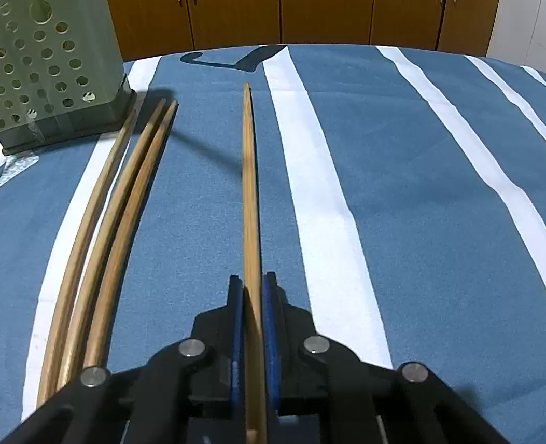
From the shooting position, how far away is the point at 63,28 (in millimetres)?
139

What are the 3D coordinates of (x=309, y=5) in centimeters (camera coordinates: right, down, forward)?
(17.0, -89.9, 110.8)

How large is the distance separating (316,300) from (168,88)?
0.214m

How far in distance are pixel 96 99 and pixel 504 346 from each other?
0.285 metres

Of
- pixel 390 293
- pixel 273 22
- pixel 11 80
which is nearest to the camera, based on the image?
pixel 390 293

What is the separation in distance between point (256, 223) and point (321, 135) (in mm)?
84

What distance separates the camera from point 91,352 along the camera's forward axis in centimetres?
11.1

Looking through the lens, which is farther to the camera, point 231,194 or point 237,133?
point 237,133

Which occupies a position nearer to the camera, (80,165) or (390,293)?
(390,293)

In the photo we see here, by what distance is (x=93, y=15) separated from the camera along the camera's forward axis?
147 millimetres

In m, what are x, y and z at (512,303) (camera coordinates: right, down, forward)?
(0.120, 0.042, 0.123)

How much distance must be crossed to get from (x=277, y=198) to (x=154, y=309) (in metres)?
0.083

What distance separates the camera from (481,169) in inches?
7.19

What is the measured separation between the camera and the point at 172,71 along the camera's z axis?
0.264 meters

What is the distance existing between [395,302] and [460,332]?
0.035 metres

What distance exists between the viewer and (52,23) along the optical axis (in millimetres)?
132

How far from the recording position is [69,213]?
16.0 centimetres

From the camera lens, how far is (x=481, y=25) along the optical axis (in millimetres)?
1157

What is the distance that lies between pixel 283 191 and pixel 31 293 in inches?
5.80

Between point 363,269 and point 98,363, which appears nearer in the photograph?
point 98,363

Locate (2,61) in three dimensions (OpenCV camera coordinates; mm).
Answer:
(-186, -110, 139)

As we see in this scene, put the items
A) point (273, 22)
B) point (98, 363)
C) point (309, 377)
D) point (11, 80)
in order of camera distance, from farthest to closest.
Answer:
1. point (273, 22)
2. point (11, 80)
3. point (98, 363)
4. point (309, 377)

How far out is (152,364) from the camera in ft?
0.223
